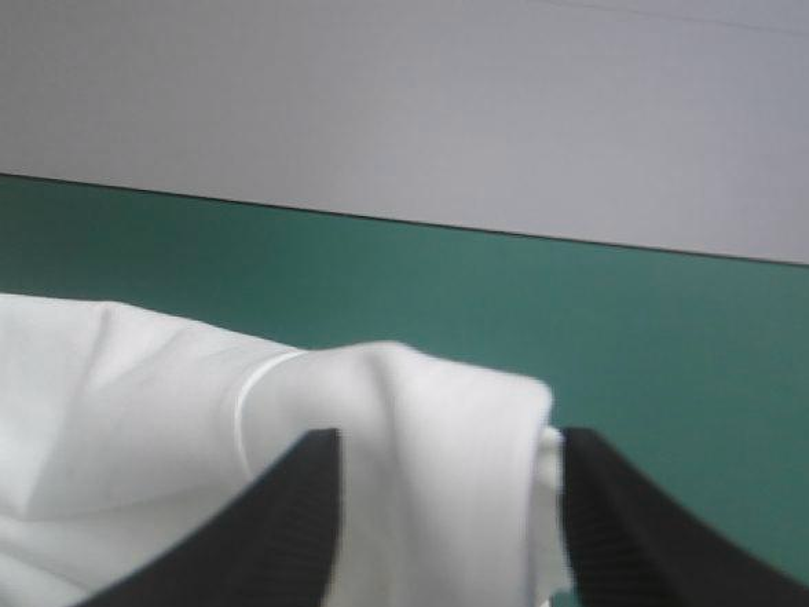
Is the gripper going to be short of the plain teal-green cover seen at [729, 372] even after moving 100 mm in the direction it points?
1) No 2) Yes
2)
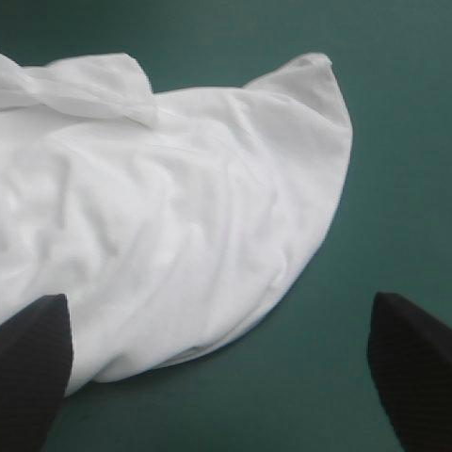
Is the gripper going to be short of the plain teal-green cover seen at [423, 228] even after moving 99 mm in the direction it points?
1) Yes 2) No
1)
